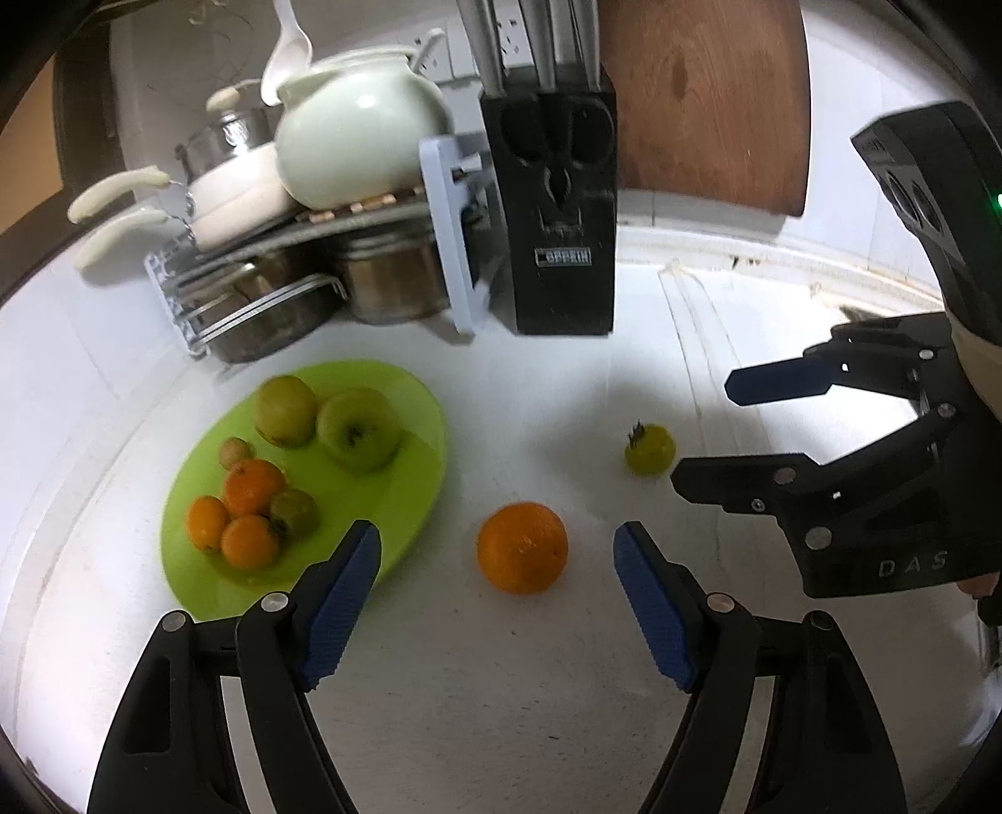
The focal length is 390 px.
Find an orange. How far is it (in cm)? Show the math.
Position in the image: (523, 541)
Opposite edges: (477, 548), (567, 548)
Apparent span = 567 - 477 = 90 px
Physical span ≈ 3.8 cm
Distance = focal length × physical span / apparent span = 390 × 3.8 / 90 = 16.5 cm
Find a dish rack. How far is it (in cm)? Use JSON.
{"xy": [471, 185], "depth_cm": 27.1}
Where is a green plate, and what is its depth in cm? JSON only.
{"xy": [398, 496], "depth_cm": 20.2}
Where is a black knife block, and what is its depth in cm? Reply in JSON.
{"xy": [551, 142], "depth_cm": 19.7}
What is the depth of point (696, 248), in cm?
38.8
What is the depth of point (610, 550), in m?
0.179
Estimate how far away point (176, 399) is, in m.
0.348
